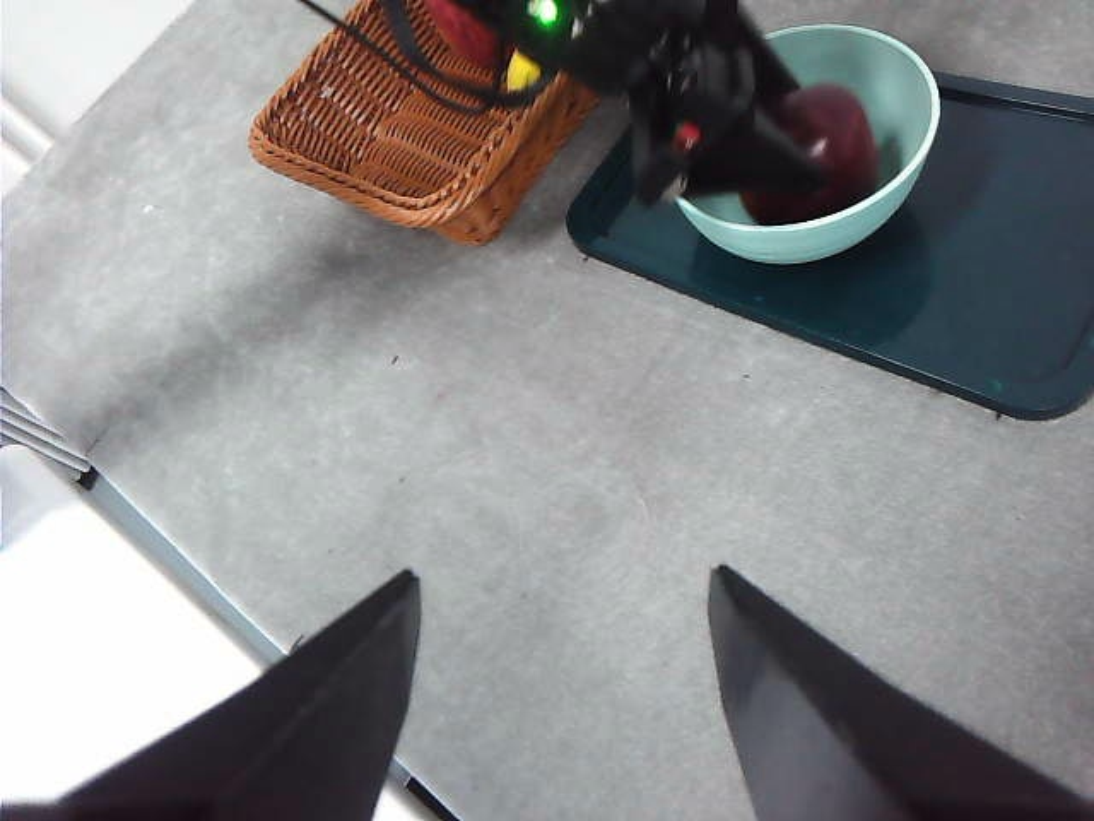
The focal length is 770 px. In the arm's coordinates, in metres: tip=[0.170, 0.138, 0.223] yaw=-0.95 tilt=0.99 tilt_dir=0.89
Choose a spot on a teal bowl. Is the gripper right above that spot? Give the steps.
Teal bowl: at (872, 64)
Spot straight below the gripper: (765, 767)
Offset right in the picture ≈ 0.096 m
Offset up in the picture ≈ 0.283 m
Picture right, in the arm's axes = (cos(yaw), sin(yaw)) = (cos(-0.95), sin(-0.95)) = (0.582, -0.813)
Picture up, in the arm's axes = (-sin(yaw), cos(yaw)) = (0.813, 0.582)
Move = offset right × picture right + offset up × picture up = 0.096 × (0.582, -0.813) + 0.283 × (0.813, 0.582) = (0.286, 0.087) m
New position = tip + move = (0.170, 0.138) + (0.286, 0.087) = (0.456, 0.225) m
Length of the move = √(0.286² + 0.087²) = 0.299 m
Lined up (within 0.02 m)? 0.299 ≥ 0.02, so no
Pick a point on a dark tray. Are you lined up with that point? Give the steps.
Dark tray: at (966, 298)
Spot straight below the gripper: (765, 767)
Offset right in the picture ≈ 0.112 m
Offset up in the picture ≈ 0.181 m
Picture right, in the arm's axes = (cos(yaw), sin(yaw)) = (cos(-0.95), sin(-0.95)) = (0.582, -0.813)
Picture up, in the arm's axes = (-sin(yaw), cos(yaw)) = (0.813, 0.582)
Move = offset right × picture right + offset up × picture up = 0.112 × (0.582, -0.813) + 0.181 × (0.813, 0.582) = (0.212, 0.014) m
New position = tip + move = (0.170, 0.138) + (0.212, 0.014) = (0.382, 0.152) m
Length of the move = √(0.212² + 0.014²) = 0.212 m
Lined up (within 0.02 m)? 0.212 ≥ 0.02, so no
